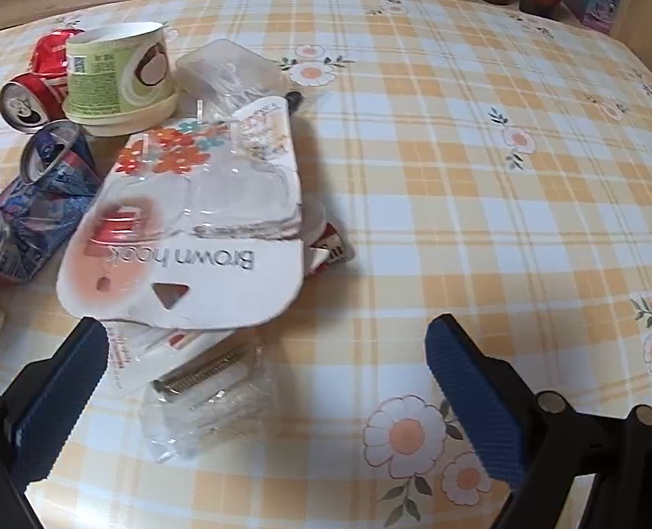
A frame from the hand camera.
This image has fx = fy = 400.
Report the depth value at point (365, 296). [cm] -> 20.4 cm.
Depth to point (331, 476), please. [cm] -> 15.9 cm.
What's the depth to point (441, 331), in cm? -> 11.0 cm.
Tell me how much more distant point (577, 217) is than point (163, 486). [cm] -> 9.0 cm.
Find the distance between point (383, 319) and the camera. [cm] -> 19.8 cm.
